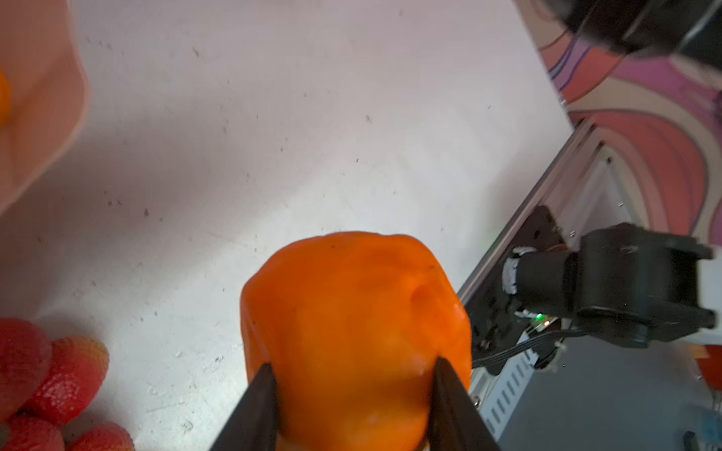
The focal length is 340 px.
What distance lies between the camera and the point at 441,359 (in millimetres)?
94

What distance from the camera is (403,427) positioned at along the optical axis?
0.088 meters

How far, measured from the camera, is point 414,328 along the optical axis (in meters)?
0.091

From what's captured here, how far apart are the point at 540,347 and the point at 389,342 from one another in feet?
1.294

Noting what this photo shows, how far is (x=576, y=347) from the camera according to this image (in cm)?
45.5

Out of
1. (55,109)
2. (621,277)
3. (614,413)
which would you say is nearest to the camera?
(55,109)

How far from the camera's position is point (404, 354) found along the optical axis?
88mm

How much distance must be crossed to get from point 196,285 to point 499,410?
32.1 centimetres

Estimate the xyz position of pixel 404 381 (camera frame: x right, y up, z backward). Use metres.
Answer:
(0.010, -0.035, -0.088)

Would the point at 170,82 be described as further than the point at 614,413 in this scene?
No

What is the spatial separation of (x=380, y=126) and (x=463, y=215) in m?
0.130

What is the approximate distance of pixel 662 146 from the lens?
50.3 cm

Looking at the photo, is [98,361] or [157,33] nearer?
[98,361]

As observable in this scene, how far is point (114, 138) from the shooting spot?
203 mm

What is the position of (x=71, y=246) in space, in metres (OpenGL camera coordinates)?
(-0.170, -0.011, -0.191)

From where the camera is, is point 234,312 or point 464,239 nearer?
point 234,312

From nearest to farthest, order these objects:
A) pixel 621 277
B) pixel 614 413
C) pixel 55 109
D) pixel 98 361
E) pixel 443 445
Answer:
pixel 443 445
pixel 55 109
pixel 98 361
pixel 621 277
pixel 614 413

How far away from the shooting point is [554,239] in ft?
1.445

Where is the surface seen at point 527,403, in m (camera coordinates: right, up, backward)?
(0.178, -0.177, -0.396)

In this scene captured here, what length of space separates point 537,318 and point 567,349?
0.085 meters

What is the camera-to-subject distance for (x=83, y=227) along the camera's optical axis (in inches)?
7.65

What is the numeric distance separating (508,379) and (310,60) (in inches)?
14.23
